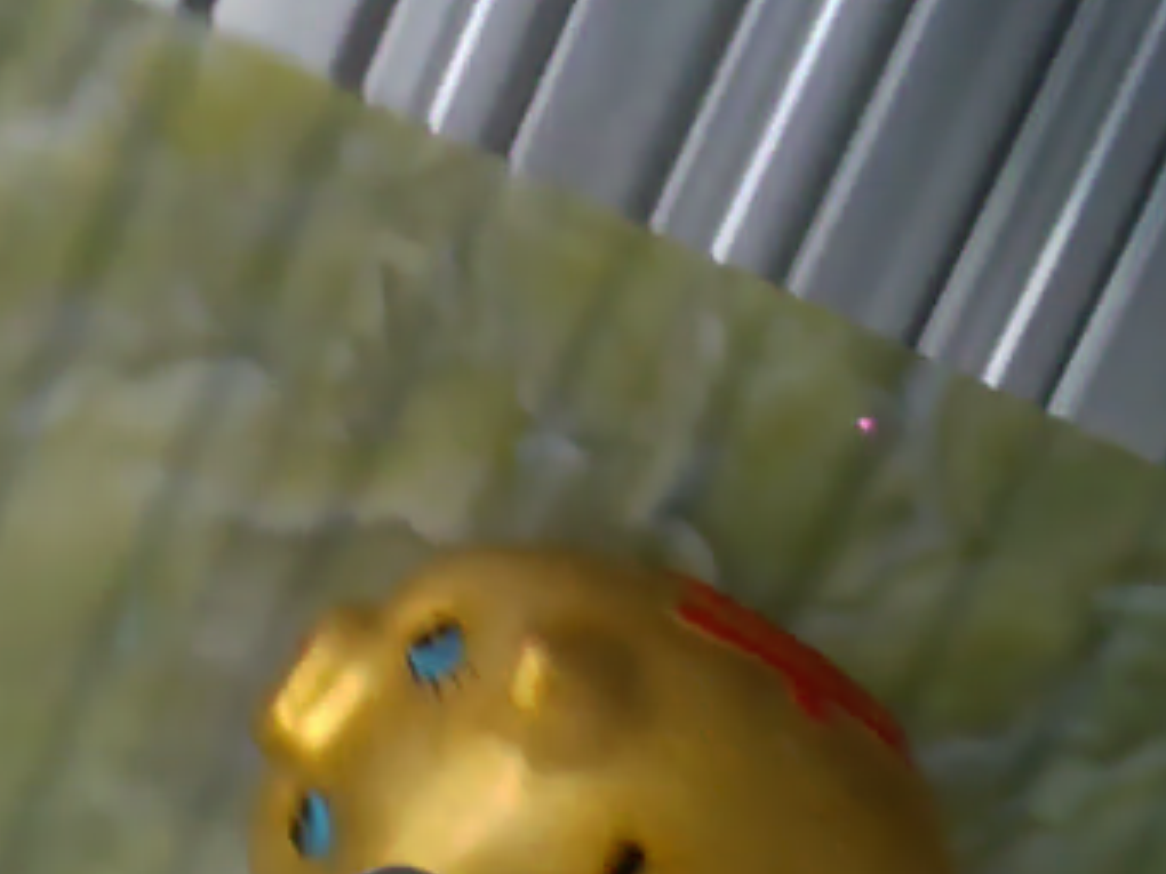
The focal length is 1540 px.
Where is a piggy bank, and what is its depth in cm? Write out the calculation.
Position in the image: (553, 731)
Opposite edges: (275, 693), (936, 831)
Apparent span = sqrt((936 - 275)^2 + (831 - 693)^2) = 675 px
Physical span ≈ 13.6 cm
Distance = focal length * physical span / apparent span = 1540 * 13.6 / 675 = 31.0 cm
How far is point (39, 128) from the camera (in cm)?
37.0
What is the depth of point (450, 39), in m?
0.38
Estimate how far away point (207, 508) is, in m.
0.39
